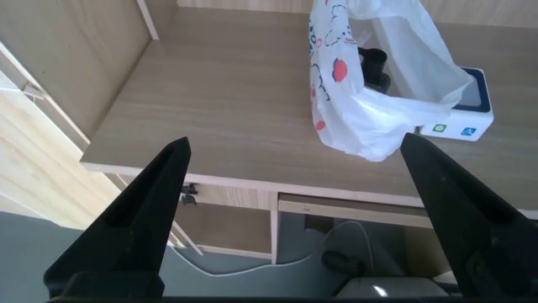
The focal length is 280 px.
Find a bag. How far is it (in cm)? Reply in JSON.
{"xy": [353, 93], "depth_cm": 32.2}
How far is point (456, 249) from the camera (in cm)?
9.0
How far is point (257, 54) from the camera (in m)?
0.593
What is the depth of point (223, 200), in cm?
54.1
